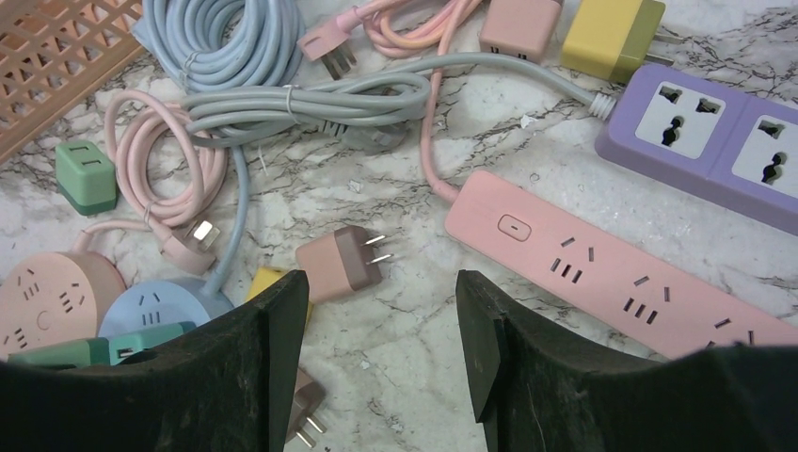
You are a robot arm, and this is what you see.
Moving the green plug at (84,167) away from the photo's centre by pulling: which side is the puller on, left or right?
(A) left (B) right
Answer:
A
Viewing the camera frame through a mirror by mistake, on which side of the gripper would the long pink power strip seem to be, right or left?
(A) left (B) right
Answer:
A
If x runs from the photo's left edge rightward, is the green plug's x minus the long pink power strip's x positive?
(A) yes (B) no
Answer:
B
